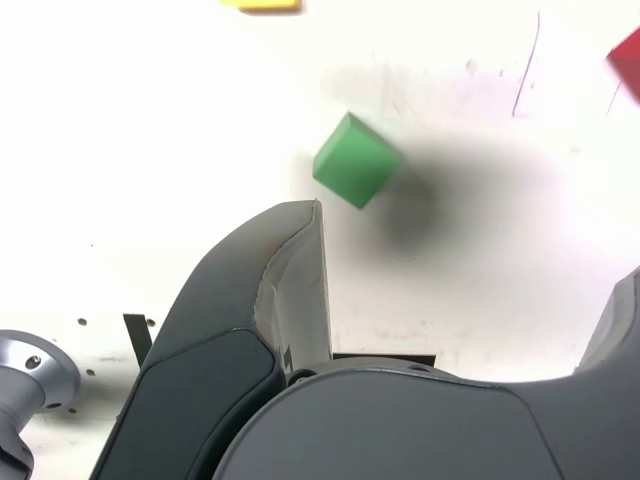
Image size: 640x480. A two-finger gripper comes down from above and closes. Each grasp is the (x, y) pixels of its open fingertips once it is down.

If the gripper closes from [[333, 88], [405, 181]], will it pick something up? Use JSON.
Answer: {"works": true}

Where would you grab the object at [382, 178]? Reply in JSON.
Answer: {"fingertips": [[318, 201], [386, 100]]}

